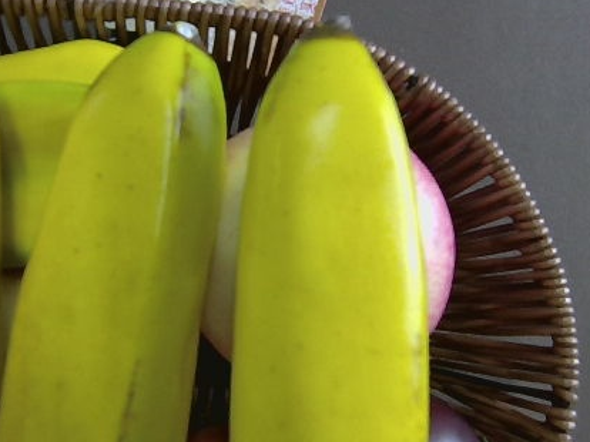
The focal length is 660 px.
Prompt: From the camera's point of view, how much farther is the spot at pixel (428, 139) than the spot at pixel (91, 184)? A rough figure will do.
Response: 68 millimetres

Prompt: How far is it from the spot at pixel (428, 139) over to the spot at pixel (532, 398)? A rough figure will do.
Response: 91 millimetres

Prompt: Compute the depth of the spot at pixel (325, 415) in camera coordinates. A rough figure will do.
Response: 121 millimetres

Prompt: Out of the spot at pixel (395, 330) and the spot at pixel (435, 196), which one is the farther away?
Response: the spot at pixel (435, 196)

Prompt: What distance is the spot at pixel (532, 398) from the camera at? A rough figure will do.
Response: 217 millimetres

